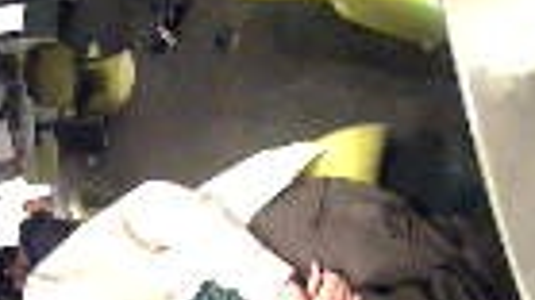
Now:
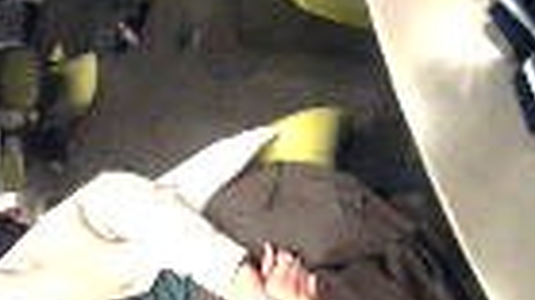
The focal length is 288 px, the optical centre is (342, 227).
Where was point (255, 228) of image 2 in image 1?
[302, 246]
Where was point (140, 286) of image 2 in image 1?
[183, 297]
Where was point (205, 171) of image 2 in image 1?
[250, 183]
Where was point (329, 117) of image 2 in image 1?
[374, 133]
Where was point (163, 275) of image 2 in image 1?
[206, 286]
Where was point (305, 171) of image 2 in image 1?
[353, 191]
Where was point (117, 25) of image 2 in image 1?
[154, 25]
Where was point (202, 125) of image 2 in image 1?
[241, 128]
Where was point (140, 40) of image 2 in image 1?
[177, 41]
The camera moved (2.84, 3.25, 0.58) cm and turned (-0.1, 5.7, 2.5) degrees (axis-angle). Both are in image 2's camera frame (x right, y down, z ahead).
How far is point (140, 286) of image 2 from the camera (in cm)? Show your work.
In image 1: (183, 297)
Lens distortion: too large to triangulate
Estimated depth ≈ 43.4 cm
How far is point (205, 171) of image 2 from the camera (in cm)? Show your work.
In image 1: (250, 183)
Lens distortion: too large to triangulate
Estimated depth ≈ 50.5 cm
